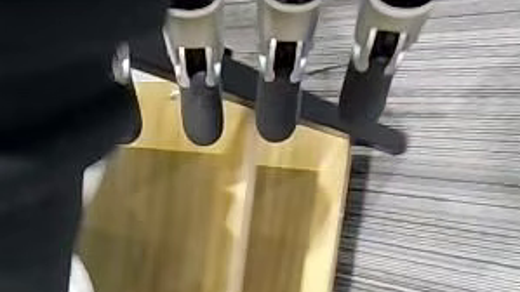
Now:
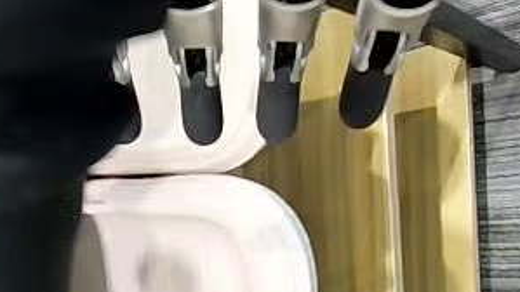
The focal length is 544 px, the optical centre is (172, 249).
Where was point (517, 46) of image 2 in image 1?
[400, 134]
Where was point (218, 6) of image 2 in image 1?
on the gripper
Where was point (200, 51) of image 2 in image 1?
on the gripper
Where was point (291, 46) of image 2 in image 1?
on the gripper
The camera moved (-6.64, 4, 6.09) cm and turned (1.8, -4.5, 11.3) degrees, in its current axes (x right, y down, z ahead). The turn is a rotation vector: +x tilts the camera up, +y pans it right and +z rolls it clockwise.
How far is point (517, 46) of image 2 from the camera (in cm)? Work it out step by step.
Same point in image 1: (400, 134)
Lens distortion: small
Corrected for the turn = (400, 134) rotated by (-1.8, 4.5, -11.3) degrees = (423, 100)
Shift in x = 423 - 517 = -94 px
Pixels from centre = 423 - 172 = 251 px
Depth = (focal length × move right - pixels from centre × move ahead) / shift = (544 × (-6.64) - 251 × 6.09) / (-94) = (-3612.16 - 1528.59) / (-94) = -5140.75 / (-94) = 54.7 cm
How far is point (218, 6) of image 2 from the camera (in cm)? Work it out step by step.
Same point in image 1: it moves with the camera, so can't triangulate
Depth ≈ 11.8 cm
